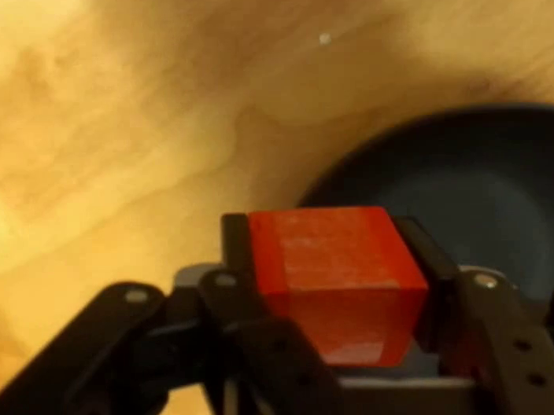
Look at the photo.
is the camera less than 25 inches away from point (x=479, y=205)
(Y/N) Y
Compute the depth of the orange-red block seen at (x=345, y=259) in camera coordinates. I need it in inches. 5.5 inches
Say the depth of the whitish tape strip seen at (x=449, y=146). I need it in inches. This photo doesn't show any whitish tape strip.
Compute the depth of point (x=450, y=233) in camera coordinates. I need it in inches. 10.7 inches
